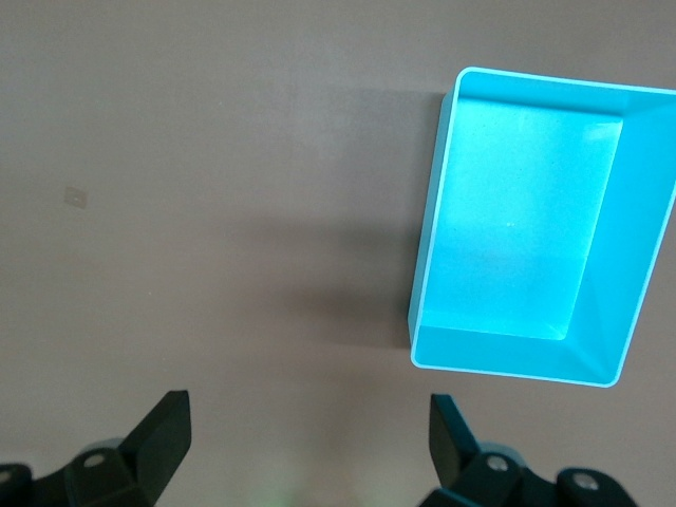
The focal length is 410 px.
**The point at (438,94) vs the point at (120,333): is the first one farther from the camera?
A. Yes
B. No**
B

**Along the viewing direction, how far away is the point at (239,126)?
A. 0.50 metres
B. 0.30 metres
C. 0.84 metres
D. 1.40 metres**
A

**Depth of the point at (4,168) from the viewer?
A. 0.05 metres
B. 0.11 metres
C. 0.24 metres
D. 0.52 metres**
D

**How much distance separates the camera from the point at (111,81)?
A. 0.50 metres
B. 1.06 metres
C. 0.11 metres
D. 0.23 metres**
A

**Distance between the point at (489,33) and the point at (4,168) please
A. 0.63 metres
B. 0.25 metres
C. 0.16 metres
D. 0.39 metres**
A

